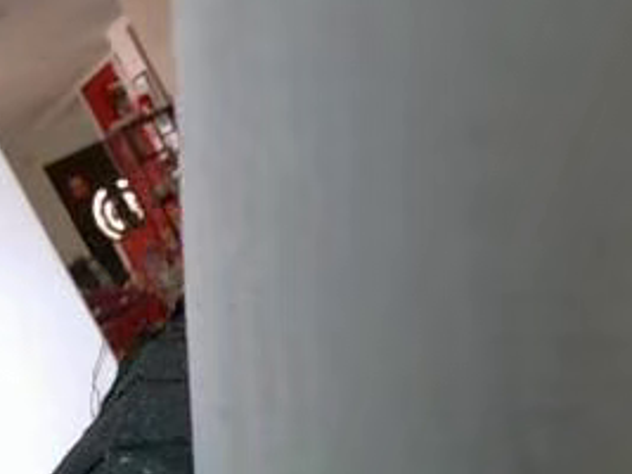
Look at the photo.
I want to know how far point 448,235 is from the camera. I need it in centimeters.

5.6

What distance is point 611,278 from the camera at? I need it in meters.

0.056

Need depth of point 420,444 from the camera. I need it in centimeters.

5.6

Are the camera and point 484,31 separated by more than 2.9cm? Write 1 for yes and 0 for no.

1

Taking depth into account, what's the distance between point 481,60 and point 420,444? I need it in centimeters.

2.2

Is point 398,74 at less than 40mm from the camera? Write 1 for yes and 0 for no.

0

